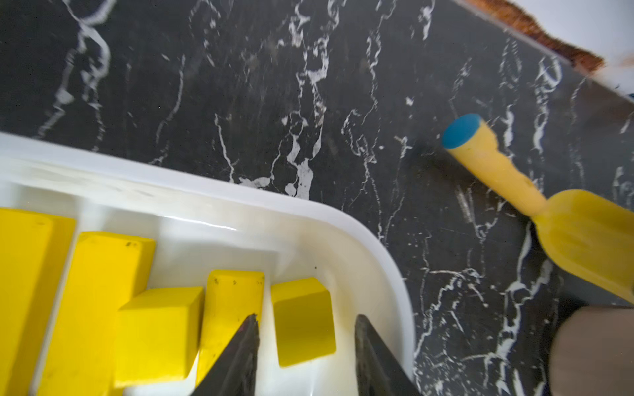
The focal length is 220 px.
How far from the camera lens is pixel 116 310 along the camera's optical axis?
0.108 m

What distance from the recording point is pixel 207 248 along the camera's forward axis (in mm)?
131

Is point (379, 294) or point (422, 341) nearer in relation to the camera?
point (379, 294)

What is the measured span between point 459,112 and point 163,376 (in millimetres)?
251

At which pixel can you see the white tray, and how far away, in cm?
[370,240], 8.8 cm

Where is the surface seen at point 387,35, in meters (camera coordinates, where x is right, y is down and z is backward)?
(0.063, -0.121, -0.174)

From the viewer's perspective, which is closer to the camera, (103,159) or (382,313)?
(103,159)

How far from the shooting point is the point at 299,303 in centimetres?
11.1

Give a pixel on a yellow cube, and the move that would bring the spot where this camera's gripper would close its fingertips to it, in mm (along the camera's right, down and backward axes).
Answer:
(301,322), offset (-4, 5, -14)

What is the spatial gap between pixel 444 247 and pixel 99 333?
0.215 metres

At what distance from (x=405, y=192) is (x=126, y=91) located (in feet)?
0.630

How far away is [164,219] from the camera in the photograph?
0.127 meters

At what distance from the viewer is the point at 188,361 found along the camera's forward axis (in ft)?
0.331

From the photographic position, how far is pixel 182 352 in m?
0.100

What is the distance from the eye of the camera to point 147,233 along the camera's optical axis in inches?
4.91

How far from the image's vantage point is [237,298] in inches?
4.59

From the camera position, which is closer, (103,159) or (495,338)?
(103,159)

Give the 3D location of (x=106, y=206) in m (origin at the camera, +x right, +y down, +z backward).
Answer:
(-0.110, 0.003, -0.121)

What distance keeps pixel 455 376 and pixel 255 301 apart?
0.161m
